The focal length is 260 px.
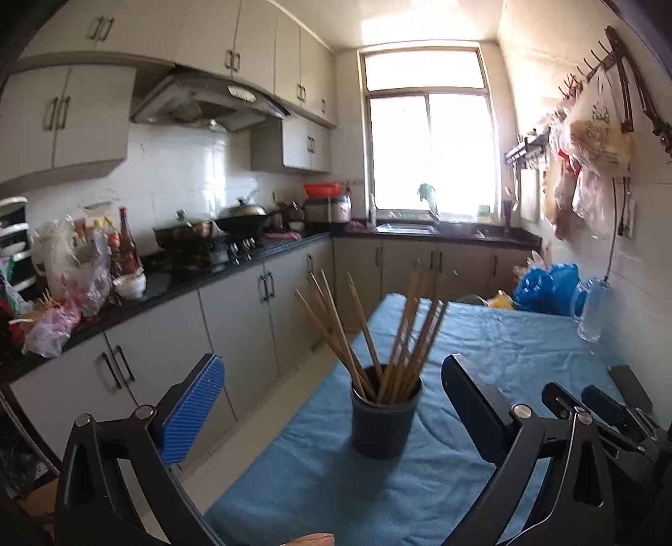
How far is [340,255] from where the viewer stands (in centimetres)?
183.6

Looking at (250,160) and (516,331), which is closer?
(516,331)

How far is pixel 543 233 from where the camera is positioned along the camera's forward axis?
1.169 meters

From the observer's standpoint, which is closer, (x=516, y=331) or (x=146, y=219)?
(x=516, y=331)

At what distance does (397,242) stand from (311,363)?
96.4 cm

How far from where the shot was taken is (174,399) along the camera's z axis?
0.231 ft

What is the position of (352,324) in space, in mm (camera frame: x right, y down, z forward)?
(146, 333, 1976)

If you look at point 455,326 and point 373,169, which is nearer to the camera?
point 455,326

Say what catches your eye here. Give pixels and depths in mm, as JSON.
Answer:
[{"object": "dark cup", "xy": [384, 420], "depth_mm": 234}, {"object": "blue tablecloth", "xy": [483, 348], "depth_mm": 470}]

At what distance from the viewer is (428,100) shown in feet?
5.679

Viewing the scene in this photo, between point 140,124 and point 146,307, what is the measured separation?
3.253 ft

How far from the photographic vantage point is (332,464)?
254 millimetres

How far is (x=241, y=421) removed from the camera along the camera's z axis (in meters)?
1.082

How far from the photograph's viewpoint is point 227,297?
0.971 metres

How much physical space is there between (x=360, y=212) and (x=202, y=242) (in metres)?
1.509

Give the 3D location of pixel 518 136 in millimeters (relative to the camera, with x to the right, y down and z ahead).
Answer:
(1454, -1136, 1392)

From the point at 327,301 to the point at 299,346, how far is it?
135.1 cm

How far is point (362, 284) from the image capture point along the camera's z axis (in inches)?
72.19
